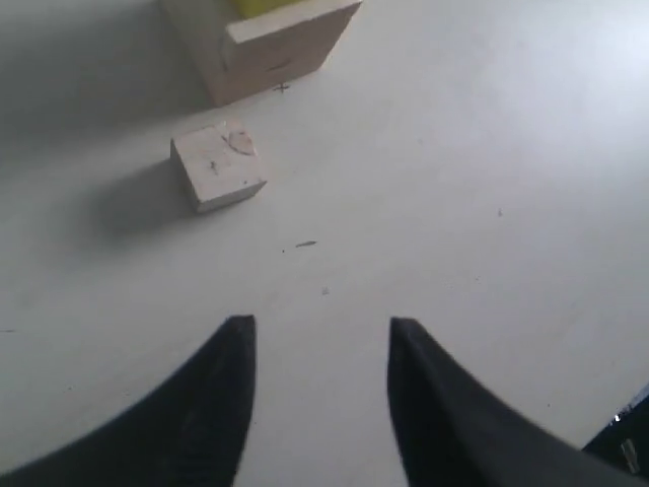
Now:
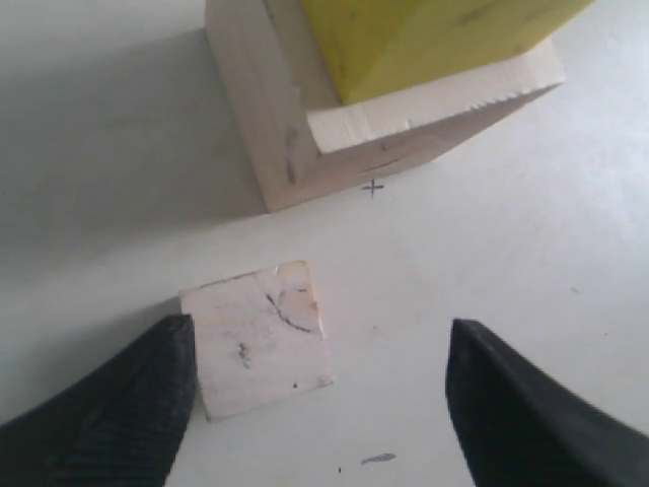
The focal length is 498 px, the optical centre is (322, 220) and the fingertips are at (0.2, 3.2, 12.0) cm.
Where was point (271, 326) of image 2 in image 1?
[227, 152]
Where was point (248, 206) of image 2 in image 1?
[203, 104]
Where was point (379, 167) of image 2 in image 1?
[280, 68]
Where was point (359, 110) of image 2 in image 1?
[252, 21]
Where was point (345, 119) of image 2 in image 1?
[246, 25]
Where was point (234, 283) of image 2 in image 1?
[202, 131]
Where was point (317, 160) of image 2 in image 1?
[235, 49]
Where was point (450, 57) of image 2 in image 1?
out of view
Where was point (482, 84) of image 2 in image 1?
[315, 5]
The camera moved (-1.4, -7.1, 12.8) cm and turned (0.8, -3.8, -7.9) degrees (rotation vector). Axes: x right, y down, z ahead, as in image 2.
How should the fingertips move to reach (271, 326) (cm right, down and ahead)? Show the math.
Match in image 1: (227, 152)
Lens distortion: small
With the camera's turn undone = (227, 152) rotated by (-0.8, 3.8, 7.9) degrees = (271, 150)
Disparity in y = 150 - 326 = -176 px
Pixels from centre = 150 - 220 = -70 px
Depth = (focal length * move down - pixels from centre * move ahead) / disparity = (498 * (-7.1) - (-70) * 12.8) / (-176) = (-3535.8 - (-896)) / (-176) = -2639.8 / (-176) = 15.0 cm
Right of the camera = (x - centre x) * depth / focal length = (271 - 322) * 15.0 / 498 = -1.5 cm
Down from the camera = (y - centre y) * depth / focal length = (326 - 220) * 15.0 / 498 = 3.2 cm
From the fingertips = (right, down, depth) - fingertips = (-1.5, 3.2, 15.0) - (0.2, 3.2, 12.0) = (-1.7, 0.0, 3.0) cm
Would closing now pinch that exact spot? no
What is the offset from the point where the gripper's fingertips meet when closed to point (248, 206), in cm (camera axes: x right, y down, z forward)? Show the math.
Match in image 1: (203, 104)
Lens distortion: small
With the camera's turn undone = (203, 104) rotated by (-0.8, 3.8, 7.9) degrees = (254, 100)
Disparity in y = 100 - 206 = -106 px
Pixels from centre = 100 - 220 = -120 px
Depth = (focal length * move down - pixels from centre * move ahead) / disparity = (498 * (-7.1) - (-120) * 12.8) / (-106) = (-3535.8 - (-1536)) / (-106) = -1999.8 / (-106) = 18.9 cm
Right of the camera = (x - centre x) * depth / focal length = (248 - 322) * 18.9 / 498 = -2.8 cm
Down from the camera = (y - centre y) * depth / focal length = (206 - 220) * 18.9 / 498 = -0.5 cm
From the fingertips = (right, down, depth) - fingertips = (-2.8, -0.5, 18.9) - (0.2, 3.2, 12.0) = (-3.0, -3.7, 6.9) cm
Would closing now pinch that exact spot? no
